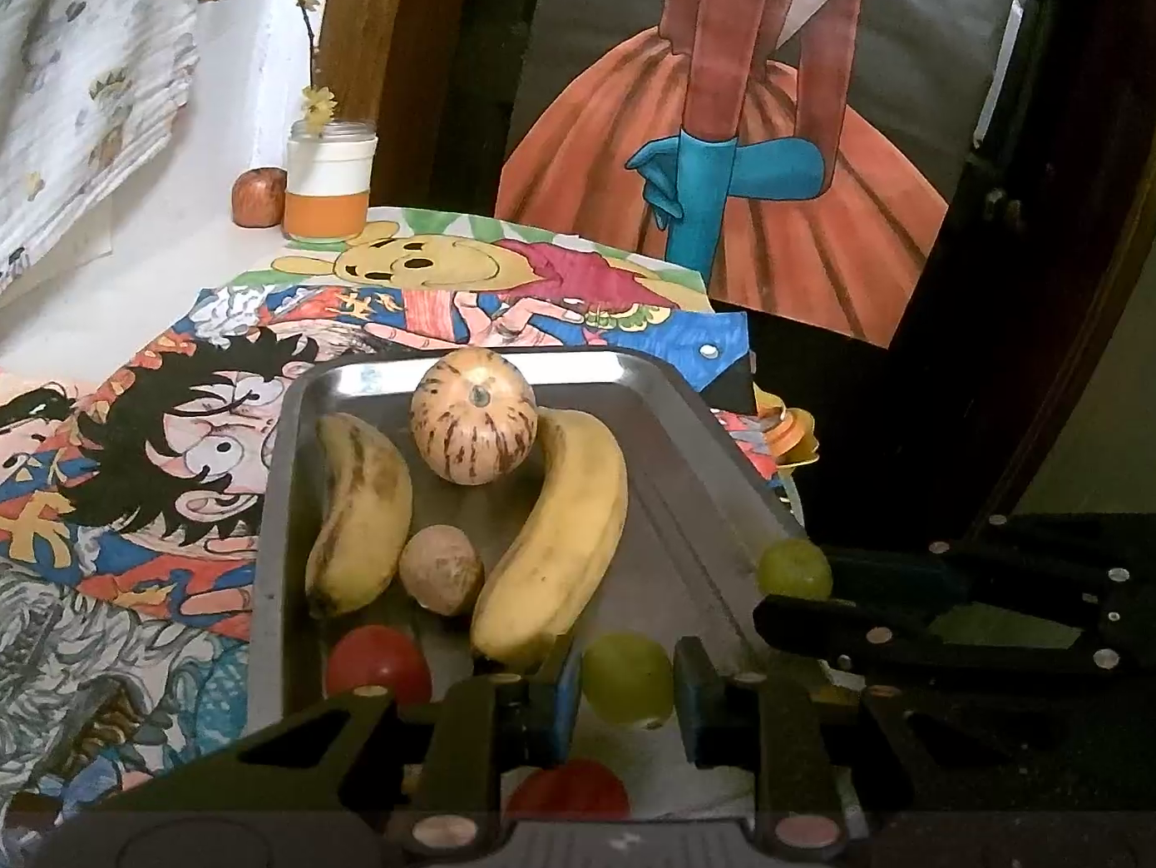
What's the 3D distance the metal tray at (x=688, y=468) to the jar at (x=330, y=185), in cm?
approx 39.7 centimeters
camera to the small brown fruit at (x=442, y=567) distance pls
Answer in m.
Roughly 0.186 meters.
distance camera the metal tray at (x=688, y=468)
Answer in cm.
Somewhere near 28.7 centimeters.
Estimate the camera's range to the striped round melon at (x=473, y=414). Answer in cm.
Roughly 22.3 centimeters.
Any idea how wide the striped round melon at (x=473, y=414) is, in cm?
That'd be about 5.1 centimeters.
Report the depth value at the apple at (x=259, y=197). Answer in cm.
It's 44.3 centimeters away.
